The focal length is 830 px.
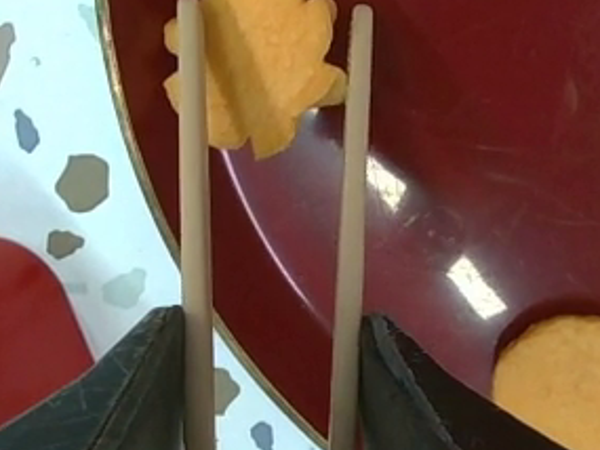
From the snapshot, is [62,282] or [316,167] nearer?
[316,167]

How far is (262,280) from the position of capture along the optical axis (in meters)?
0.209

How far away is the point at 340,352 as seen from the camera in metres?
0.139

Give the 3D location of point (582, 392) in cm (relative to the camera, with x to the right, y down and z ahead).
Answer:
(6.9, 4.1, 20.3)

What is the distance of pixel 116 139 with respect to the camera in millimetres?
216

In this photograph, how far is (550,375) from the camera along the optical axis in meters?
0.203

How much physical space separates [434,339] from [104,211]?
95 millimetres

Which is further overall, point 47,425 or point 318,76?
point 318,76

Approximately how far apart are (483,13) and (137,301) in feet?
0.402

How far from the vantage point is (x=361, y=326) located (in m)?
0.141

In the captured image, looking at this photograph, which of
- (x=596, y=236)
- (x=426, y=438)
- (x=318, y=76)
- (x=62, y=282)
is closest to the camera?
(x=426, y=438)

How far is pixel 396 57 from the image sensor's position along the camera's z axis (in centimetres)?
18.7

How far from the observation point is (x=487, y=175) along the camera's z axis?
19.4cm

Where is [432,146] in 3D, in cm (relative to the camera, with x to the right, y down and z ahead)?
(3.1, -1.8, 19.4)

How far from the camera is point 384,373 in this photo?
11.8 centimetres

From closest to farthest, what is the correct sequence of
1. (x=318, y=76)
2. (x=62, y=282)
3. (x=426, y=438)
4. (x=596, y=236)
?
(x=426, y=438)
(x=318, y=76)
(x=596, y=236)
(x=62, y=282)

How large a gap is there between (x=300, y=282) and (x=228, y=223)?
2.5 centimetres

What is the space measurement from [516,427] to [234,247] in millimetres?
119

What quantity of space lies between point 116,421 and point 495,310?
0.134 m

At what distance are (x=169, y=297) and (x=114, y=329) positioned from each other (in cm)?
2.2

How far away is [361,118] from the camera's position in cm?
16.1

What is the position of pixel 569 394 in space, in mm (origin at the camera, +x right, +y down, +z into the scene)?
(66, 42, 204)

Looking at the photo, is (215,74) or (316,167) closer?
(215,74)
